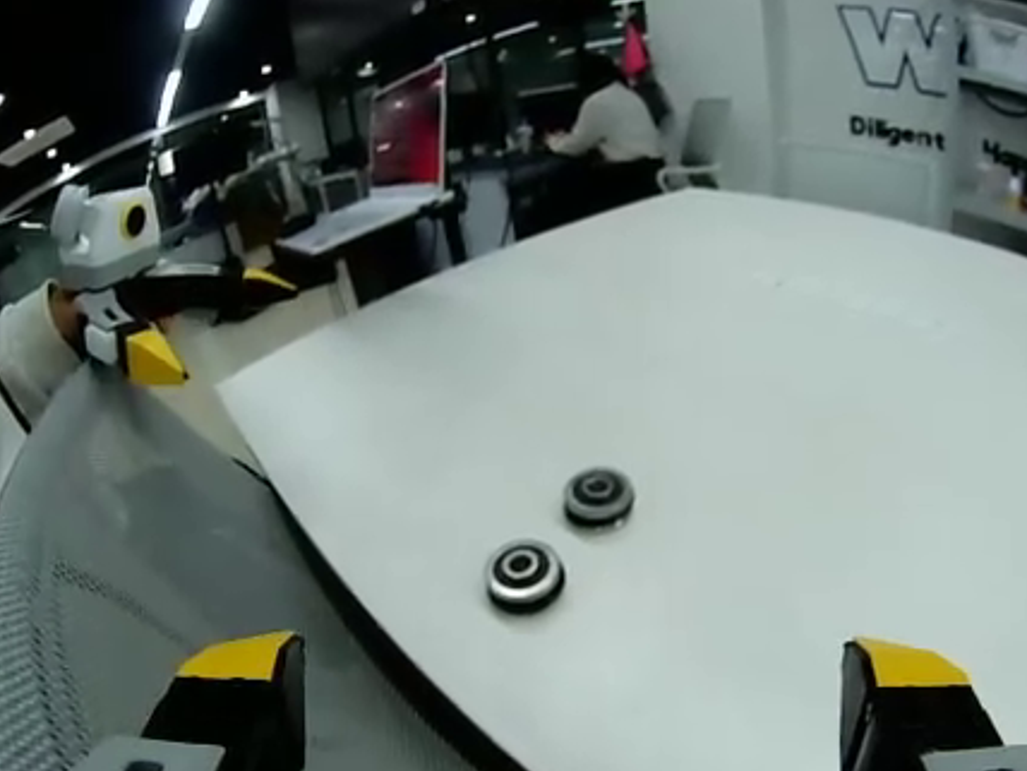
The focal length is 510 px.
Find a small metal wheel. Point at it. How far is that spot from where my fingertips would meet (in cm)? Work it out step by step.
Where the fingertips would meet: at (592, 621), depth ~ 12.5 cm
Small metal wheel: at (524, 575), depth ~ 25.5 cm
Ahead = object depth - fingertip depth = 25.5 - 12.5 = 13.0 cm
Right of the fingertips ~ -3.2 cm
Down from the fingertips ~ 3.7 cm
Straight-line distance = sqrt(ahead**2 + right**2 + down**2) = sqrt(13.0**2 + (-3.2)**2 + 3.7**2) = 13.9 cm
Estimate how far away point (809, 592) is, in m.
0.244
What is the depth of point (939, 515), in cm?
26.9
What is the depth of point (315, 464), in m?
0.386
